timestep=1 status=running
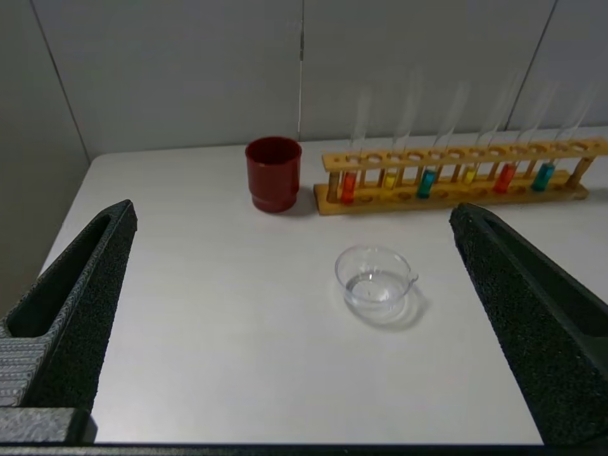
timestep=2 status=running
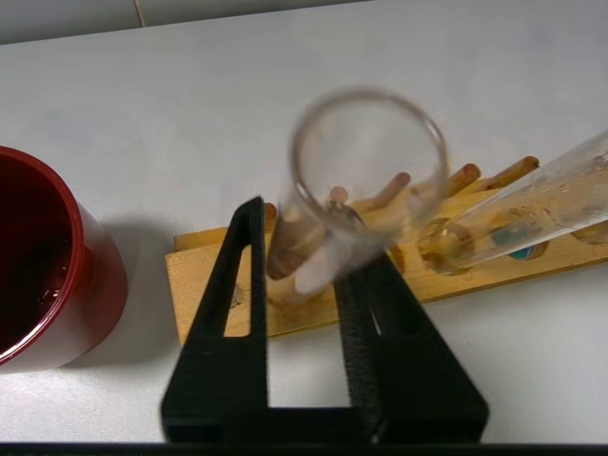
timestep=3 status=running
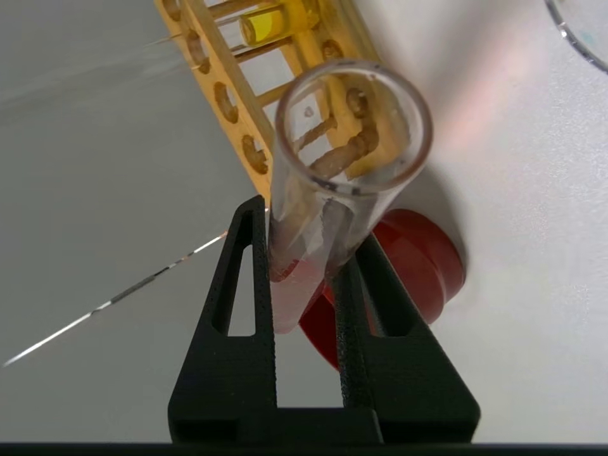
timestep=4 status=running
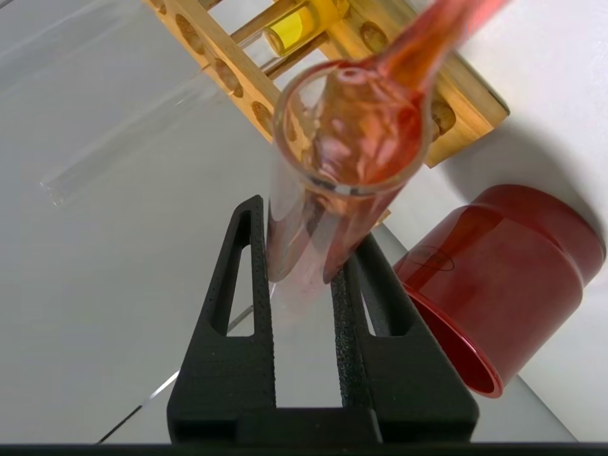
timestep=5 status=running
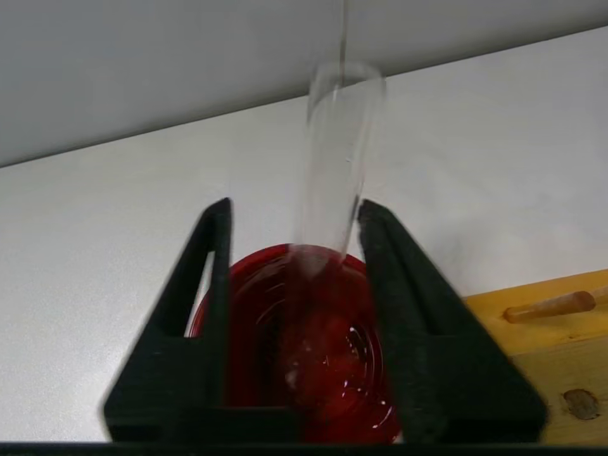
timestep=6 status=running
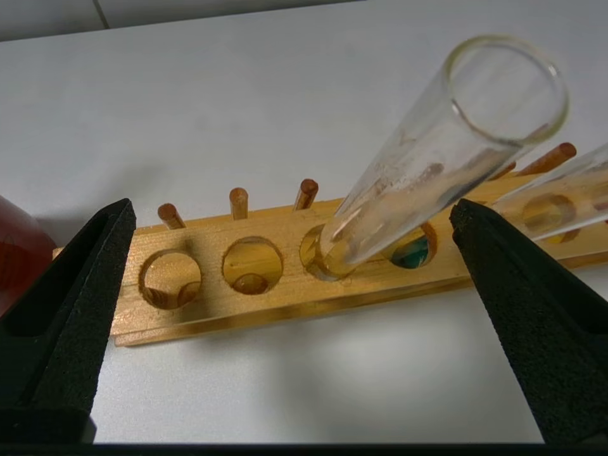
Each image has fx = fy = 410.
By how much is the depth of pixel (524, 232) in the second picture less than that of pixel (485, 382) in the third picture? 7.8 inches
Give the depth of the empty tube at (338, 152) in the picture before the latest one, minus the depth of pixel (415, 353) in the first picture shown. -7.0 inches
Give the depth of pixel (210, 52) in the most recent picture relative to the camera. 11.3 inches
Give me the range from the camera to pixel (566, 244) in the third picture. 8.0 inches
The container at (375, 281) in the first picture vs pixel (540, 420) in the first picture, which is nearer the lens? pixel (540, 420) in the first picture
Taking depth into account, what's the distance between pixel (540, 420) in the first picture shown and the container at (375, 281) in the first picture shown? 17.3 inches
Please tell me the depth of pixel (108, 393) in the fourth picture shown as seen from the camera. 14.3 inches
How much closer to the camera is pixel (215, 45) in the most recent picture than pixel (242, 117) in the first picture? 17.7 inches
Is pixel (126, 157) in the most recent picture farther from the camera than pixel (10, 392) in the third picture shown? no
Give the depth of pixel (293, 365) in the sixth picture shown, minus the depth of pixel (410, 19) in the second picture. -3.4 inches
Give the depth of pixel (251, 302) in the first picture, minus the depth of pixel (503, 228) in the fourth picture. 11.0 inches
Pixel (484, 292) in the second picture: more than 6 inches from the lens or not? yes
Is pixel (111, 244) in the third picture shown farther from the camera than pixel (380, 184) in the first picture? no
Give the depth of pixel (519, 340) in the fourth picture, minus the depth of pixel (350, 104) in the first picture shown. -21.6 inches
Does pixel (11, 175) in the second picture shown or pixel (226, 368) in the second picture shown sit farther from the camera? pixel (11, 175) in the second picture shown
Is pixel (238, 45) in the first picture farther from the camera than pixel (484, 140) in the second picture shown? yes
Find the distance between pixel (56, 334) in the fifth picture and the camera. 9.7 inches
